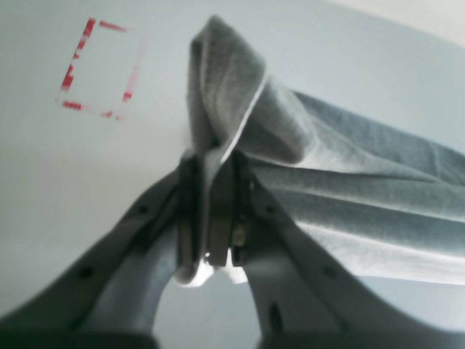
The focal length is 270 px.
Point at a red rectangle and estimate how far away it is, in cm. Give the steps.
Pixel: (98, 67)
Endpoints: (72, 58), (136, 82)
Size in the image = √((136 - 72)² + (82 - 58)²) = 68 px
True size ≈ 9.1 cm
Depth = focal length · true size / size in the image = 270 · 9.1 / 68 = 36.1 cm
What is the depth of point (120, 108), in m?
0.342
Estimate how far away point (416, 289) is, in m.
0.319
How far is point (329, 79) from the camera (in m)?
0.422
